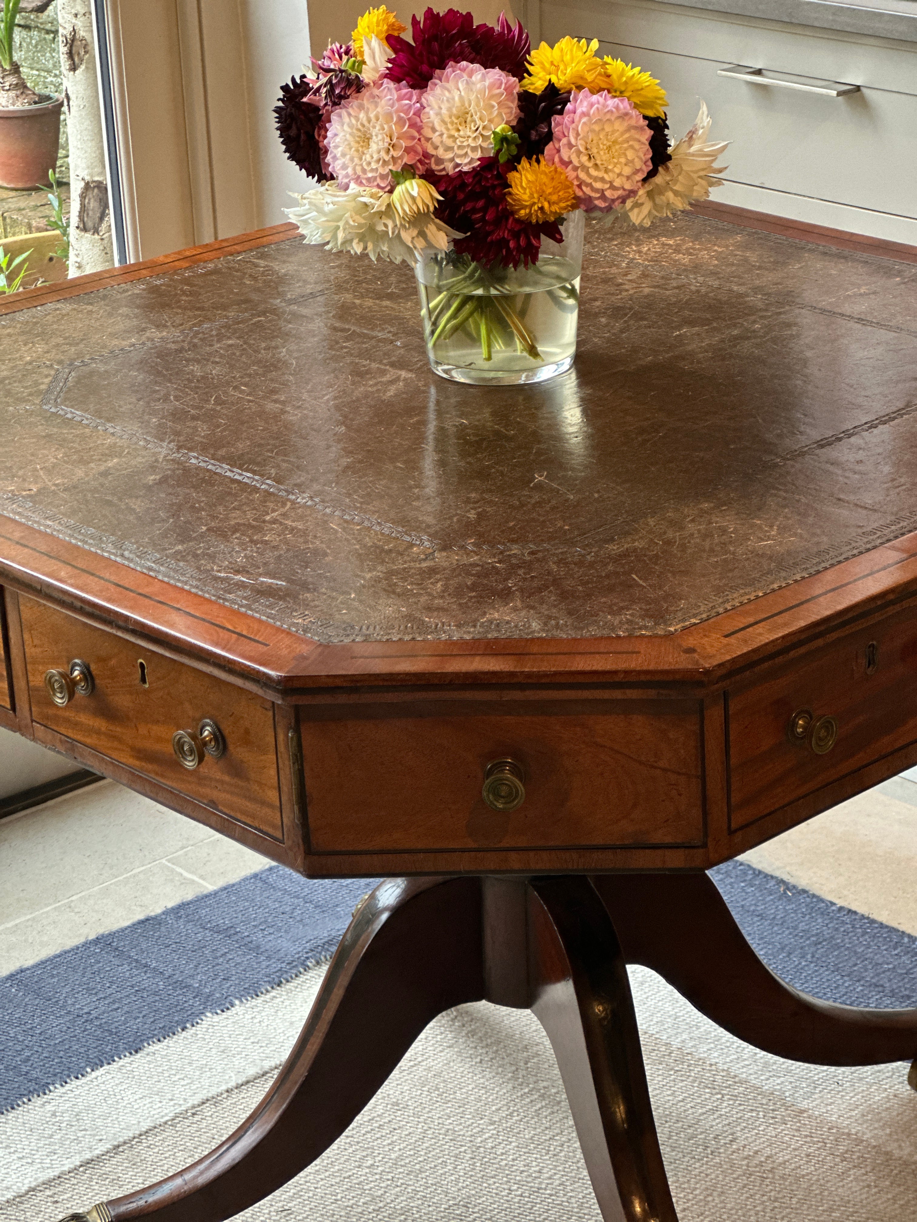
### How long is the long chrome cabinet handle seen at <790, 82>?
0.6 ft

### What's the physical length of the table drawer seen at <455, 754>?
1.0 ft

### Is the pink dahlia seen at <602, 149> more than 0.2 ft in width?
Yes

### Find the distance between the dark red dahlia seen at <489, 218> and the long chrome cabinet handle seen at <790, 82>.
4.1 ft

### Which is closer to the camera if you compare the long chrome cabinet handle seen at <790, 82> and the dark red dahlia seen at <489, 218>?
The dark red dahlia

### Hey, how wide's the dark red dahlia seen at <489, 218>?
0.4 ft

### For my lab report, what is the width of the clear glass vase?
0.5 ft

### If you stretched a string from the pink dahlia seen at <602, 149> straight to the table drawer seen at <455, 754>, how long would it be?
2.0 ft

